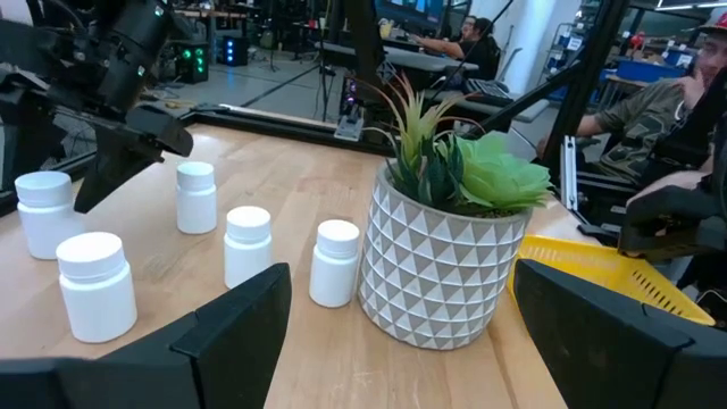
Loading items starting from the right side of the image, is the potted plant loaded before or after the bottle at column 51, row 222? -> before
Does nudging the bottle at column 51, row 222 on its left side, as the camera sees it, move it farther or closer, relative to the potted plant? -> closer
